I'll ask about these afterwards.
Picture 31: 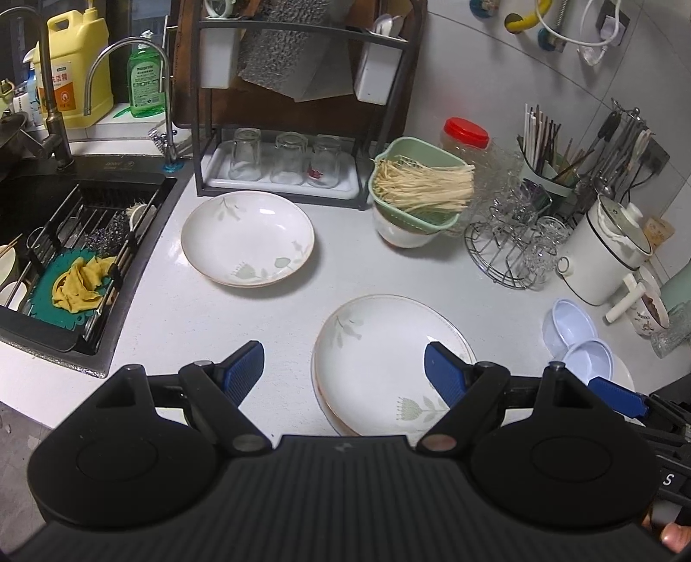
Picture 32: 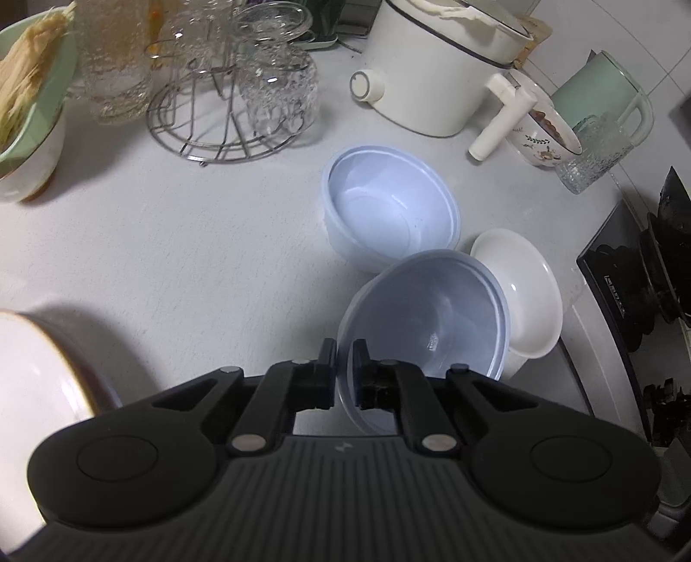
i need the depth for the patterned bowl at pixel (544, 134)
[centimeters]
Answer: 36.0 cm
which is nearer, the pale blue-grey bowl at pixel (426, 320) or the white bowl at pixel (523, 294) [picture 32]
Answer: the pale blue-grey bowl
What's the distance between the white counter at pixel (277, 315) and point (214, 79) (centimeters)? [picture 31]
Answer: 33.0 cm
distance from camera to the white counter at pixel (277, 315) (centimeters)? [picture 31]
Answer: 38.9 cm
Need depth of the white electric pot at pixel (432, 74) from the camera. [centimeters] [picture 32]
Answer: 28.2 cm
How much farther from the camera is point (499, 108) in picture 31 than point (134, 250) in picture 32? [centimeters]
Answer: 34.4 cm
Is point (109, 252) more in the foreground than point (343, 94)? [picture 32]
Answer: yes
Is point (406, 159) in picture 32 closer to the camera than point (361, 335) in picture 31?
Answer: yes
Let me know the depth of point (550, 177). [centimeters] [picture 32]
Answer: 44.9 cm
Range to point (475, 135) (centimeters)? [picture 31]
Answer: 52.5 cm
